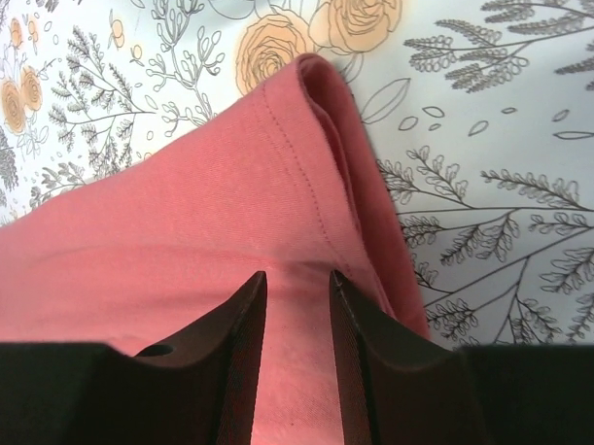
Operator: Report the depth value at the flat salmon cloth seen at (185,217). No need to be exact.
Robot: About 19 cm
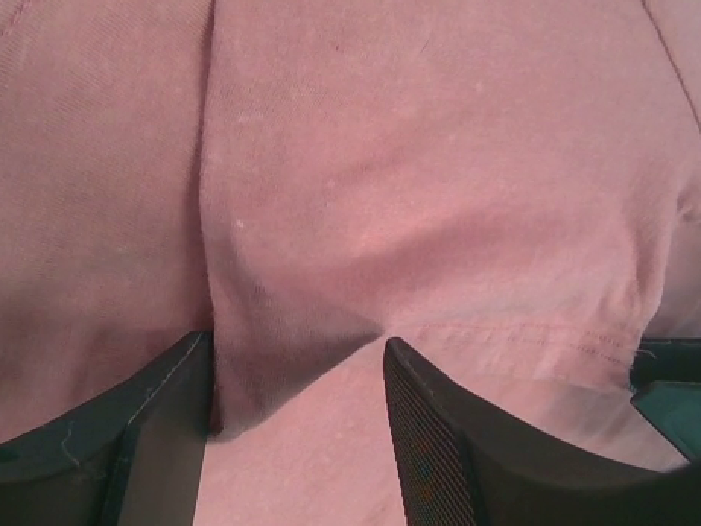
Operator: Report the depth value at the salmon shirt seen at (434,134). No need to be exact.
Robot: About 17 cm
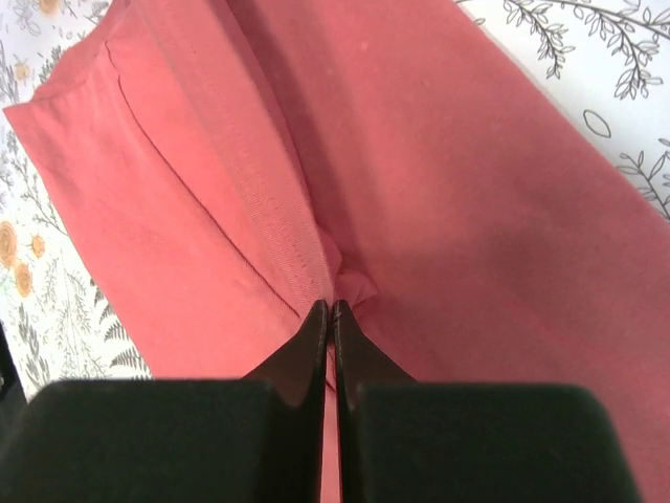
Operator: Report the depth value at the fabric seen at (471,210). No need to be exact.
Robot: About 15 cm
